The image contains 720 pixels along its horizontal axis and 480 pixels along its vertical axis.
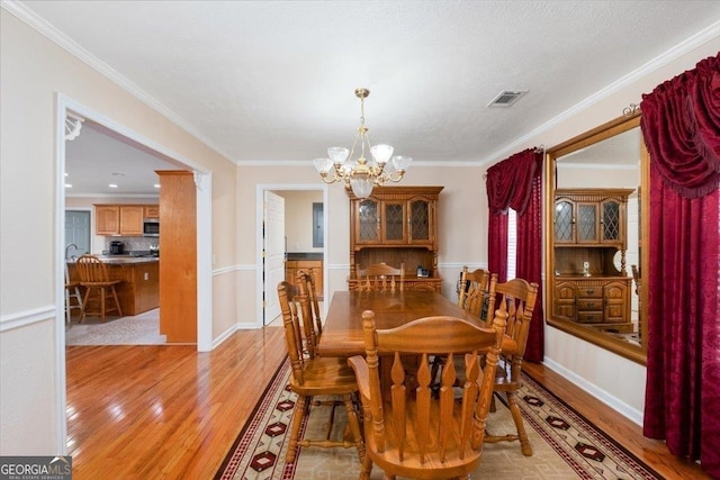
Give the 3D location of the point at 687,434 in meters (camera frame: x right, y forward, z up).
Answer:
(1.81, 1.87, -1.07)

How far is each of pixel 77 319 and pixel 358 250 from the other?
4.54 m

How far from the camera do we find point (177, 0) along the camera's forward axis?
5.25ft

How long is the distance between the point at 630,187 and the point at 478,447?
2274 mm

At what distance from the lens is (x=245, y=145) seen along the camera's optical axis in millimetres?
4008

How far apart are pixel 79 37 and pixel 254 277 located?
3.35 meters

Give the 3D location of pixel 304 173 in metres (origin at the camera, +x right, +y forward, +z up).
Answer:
(-0.79, 4.80, 0.94)

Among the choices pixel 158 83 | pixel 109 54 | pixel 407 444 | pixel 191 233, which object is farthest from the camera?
pixel 191 233

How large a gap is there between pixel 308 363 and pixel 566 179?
282 cm

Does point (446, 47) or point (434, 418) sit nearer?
point (434, 418)

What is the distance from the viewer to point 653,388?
2047 mm

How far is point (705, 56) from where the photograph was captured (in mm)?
1873

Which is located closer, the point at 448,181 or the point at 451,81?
the point at 451,81

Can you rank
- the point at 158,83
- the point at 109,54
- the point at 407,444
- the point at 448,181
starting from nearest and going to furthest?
the point at 407,444 → the point at 109,54 → the point at 158,83 → the point at 448,181

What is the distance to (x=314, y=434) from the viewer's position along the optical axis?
86.4 inches

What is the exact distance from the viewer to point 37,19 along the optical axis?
1.72 m

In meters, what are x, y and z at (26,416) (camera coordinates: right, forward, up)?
(-1.64, 1.67, -0.87)

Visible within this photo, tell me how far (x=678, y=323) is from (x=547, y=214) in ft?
5.16

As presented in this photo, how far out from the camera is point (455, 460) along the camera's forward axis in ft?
4.10

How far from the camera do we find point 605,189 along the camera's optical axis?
110 inches

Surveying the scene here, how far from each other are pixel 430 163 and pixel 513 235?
157 centimetres

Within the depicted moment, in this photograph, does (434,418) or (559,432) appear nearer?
(434,418)

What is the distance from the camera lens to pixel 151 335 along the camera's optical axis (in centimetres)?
439
